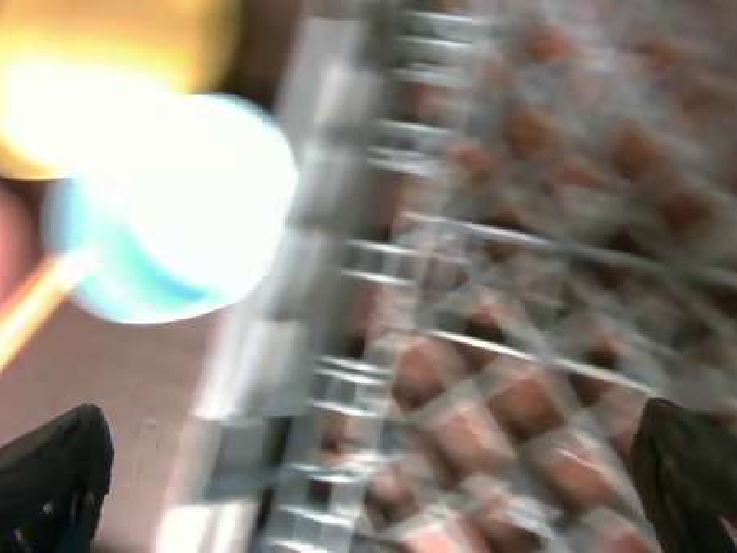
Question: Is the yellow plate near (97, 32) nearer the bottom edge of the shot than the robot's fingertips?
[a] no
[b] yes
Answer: a

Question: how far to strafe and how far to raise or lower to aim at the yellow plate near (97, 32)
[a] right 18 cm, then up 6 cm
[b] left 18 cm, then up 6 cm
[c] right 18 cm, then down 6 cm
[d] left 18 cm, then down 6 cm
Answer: b

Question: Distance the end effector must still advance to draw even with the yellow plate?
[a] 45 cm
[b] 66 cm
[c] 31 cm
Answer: c

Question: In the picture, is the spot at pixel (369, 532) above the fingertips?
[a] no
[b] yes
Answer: a

